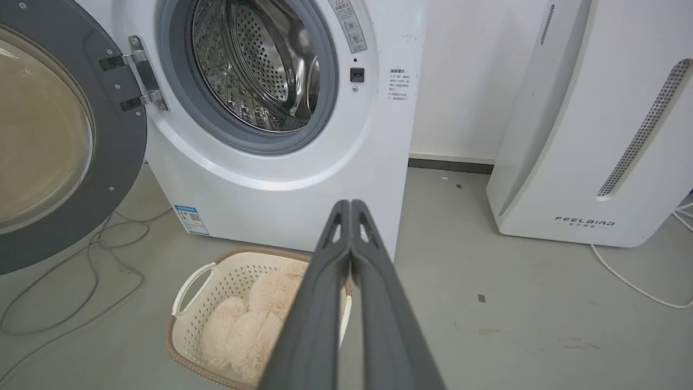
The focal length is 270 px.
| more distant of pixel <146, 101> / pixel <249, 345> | pixel <146, 101> |
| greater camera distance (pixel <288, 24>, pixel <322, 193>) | pixel <288, 24> |
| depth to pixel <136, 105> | 48.7 cm |
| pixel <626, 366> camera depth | 47.6 cm |
